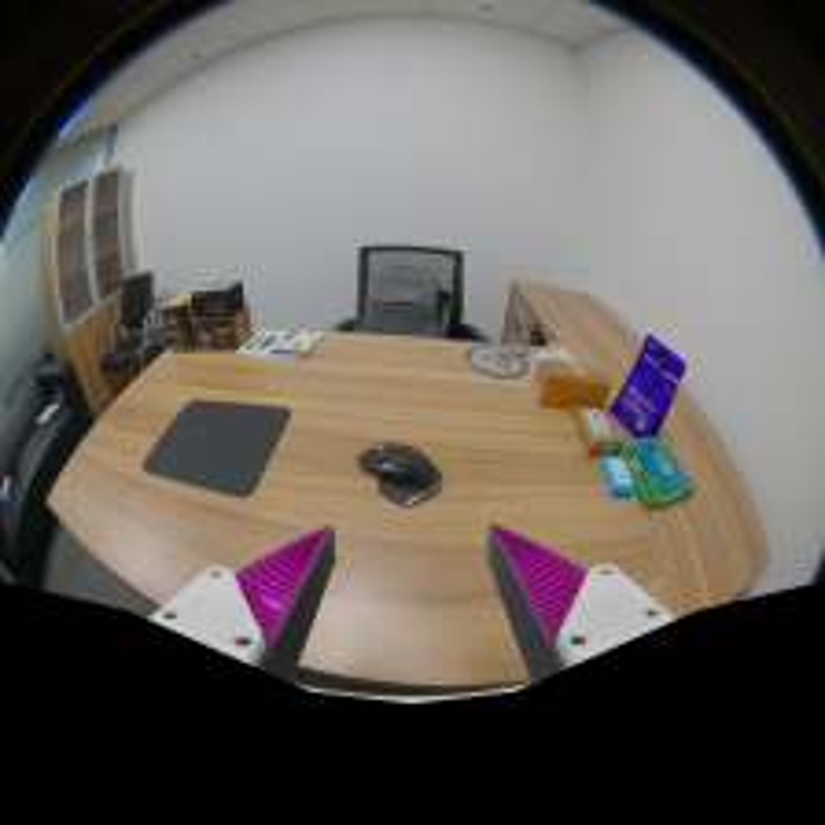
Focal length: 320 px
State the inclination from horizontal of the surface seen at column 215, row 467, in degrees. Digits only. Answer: 0
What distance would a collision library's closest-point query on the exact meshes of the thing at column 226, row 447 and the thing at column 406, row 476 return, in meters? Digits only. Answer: 0.149
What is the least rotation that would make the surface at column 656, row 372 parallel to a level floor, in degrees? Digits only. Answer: 79
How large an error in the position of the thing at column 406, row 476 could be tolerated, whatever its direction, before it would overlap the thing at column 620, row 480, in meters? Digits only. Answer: 0.281
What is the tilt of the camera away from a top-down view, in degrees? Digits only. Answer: 51
